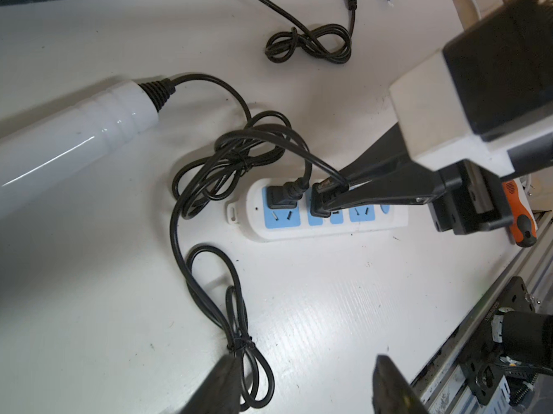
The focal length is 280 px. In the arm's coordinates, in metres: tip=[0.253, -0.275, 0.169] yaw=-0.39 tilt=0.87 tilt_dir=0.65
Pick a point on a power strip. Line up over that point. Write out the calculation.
Power strip: pixel (297, 233)
Going straight down, the gripper lands at: (210, 323)
Offset right in the image ≈ 0.062 m
Offset up in the image ≈ 0.069 m
Image right, in the arm's axes = (cos(yaw), sin(yaw)) = (cos(-0.39), sin(-0.39)) = (0.925, -0.380)
Image up, in the arm's axes = (-sin(yaw), cos(yaw)) = (0.380, 0.925)
Move = offset right × image right + offset up × image up = 0.062 × (0.925, -0.380) + 0.069 × (0.380, 0.925) = (0.084, 0.040) m
Target = tip + move = (0.253, -0.275) + (0.084, 0.040) = (0.337, -0.235) m
Distance to move = √(0.084² + 0.040²) = 0.093 m
Lined up to begin with (within 0.02 m)? 0.093 ≥ 0.02, so no
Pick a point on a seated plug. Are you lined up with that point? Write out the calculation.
Seated plug: pixel (280, 195)
Going straight down, the gripper lands at: (210, 323)
Offset right in the image ≈ 0.040 m
Offset up in the image ≈ 0.094 m
Image right, in the arm's axes = (cos(yaw), sin(yaw)) = (cos(-0.39), sin(-0.39)) = (0.925, -0.380)
Image up, in the arm's axes = (-sin(yaw), cos(yaw)) = (0.380, 0.925)
Move = offset right × image right + offset up × image up = 0.040 × (0.925, -0.380) + 0.094 × (0.380, 0.925) = (0.073, 0.072) m
Target = tip + move = (0.253, -0.275) + (0.073, 0.072) = (0.326, -0.203) m
Distance to move = √(0.073² + 0.072²) = 0.103 m
Lined up (within 0.02 m)? 0.103 ≥ 0.02, so no
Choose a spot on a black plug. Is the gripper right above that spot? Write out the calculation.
Black plug: pixel (321, 199)
Going straight down, the gripper lands at: (210, 323)
Offset right in the image ≈ 0.067 m
Offset up in the image ≈ 0.090 m
Image right, in the arm's axes = (cos(yaw), sin(yaw)) = (cos(-0.39), sin(-0.39)) = (0.925, -0.380)
Image up, in the arm's axes = (-sin(yaw), cos(yaw)) = (0.380, 0.925)
Move = offset right × image right + offset up × image up = 0.067 × (0.925, -0.380) + 0.090 × (0.380, 0.925) = (0.096, 0.058) m
Target = tip + move = (0.253, -0.275) + (0.096, 0.058) = (0.349, -0.217) m
Distance to move = √(0.096² + 0.058²) = 0.112 m
Lined up (within 0.02 m)? 0.112 ≥ 0.02, so no
